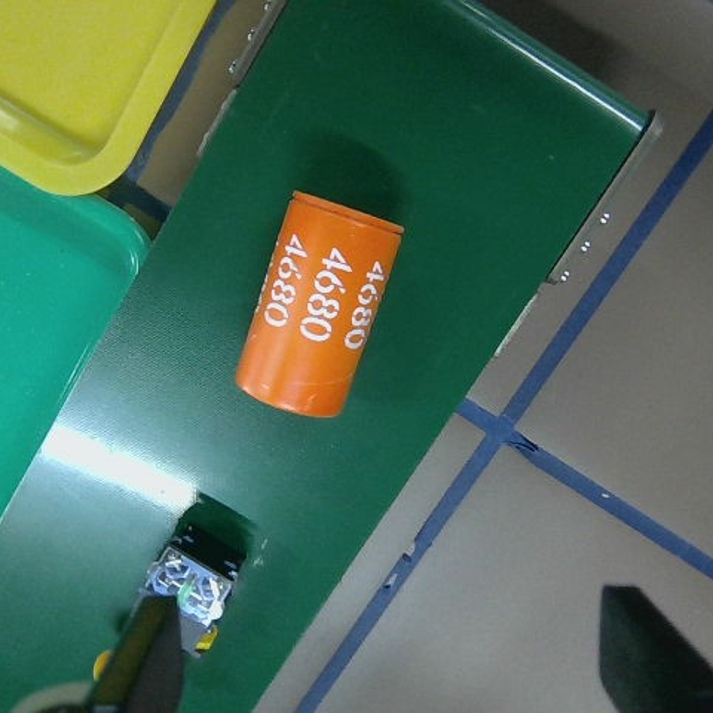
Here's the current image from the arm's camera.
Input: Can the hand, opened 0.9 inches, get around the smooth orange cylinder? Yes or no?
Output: no
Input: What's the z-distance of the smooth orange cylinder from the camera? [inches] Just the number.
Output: 10.1
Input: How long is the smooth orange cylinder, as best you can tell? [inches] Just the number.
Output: 3.2
